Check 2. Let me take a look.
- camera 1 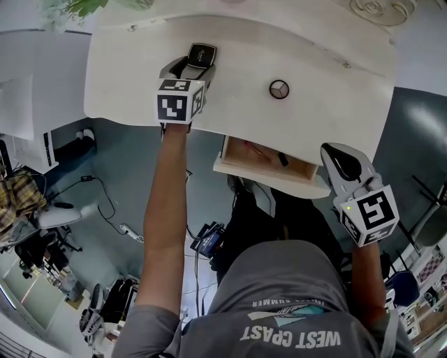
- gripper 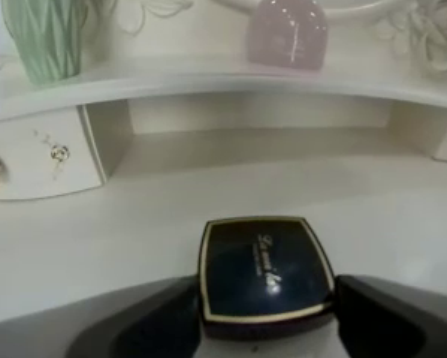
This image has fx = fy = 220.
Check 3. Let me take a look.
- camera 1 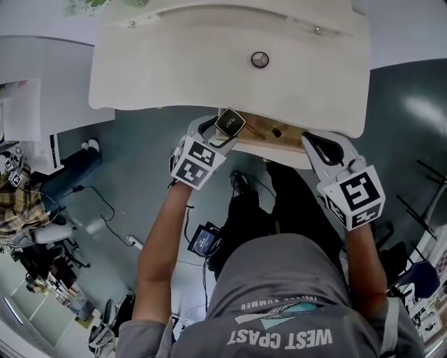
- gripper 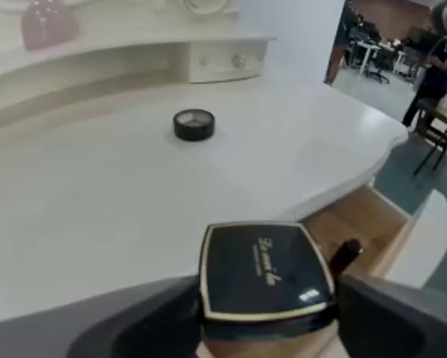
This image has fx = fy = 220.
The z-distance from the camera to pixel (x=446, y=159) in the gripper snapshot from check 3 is 154 centimeters.
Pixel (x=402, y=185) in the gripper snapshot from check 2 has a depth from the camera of 19 centimeters.
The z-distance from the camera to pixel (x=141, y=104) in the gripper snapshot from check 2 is 26 centimeters.
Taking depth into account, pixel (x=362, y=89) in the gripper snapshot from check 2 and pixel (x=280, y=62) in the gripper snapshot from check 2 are 7 centimeters apart.
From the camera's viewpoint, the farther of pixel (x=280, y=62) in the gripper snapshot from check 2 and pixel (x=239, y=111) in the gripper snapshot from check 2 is pixel (x=239, y=111) in the gripper snapshot from check 2.
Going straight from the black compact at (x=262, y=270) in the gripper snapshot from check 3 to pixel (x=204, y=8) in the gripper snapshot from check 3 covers 50 centimeters.
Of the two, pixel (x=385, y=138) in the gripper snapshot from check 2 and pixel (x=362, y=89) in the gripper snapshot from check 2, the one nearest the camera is pixel (x=362, y=89) in the gripper snapshot from check 2.
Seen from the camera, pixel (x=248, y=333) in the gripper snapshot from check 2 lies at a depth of 9 centimeters.
